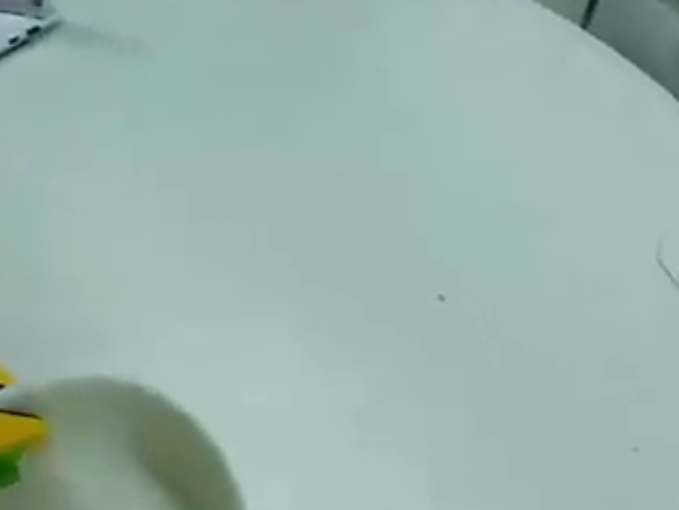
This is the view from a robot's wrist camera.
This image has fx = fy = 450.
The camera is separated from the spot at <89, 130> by 11 inches.
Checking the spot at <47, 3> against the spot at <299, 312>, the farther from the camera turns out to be the spot at <47, 3>.
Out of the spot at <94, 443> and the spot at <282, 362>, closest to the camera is the spot at <94, 443>.
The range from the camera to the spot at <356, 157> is 11 inches.
